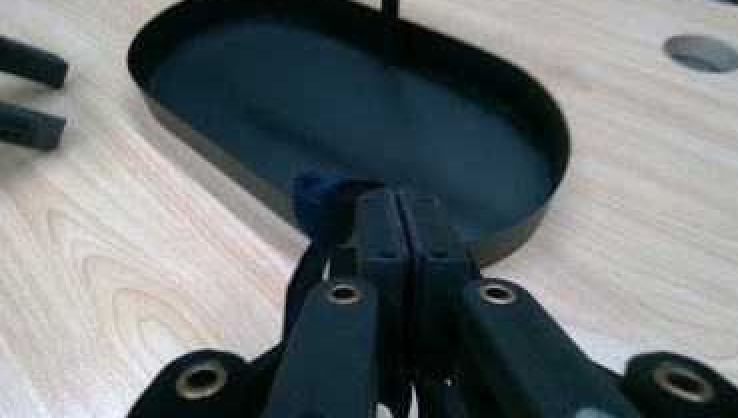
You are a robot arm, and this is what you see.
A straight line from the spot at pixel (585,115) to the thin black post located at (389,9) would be 14.0 centimeters long.
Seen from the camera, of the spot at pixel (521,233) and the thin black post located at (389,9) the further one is the thin black post located at (389,9).
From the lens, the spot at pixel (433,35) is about 28.1 centimeters away.
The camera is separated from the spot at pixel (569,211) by 22.7 centimeters.
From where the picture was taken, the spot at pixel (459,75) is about 28.5 centimeters away.
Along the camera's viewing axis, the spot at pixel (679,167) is 24.5 centimeters out.
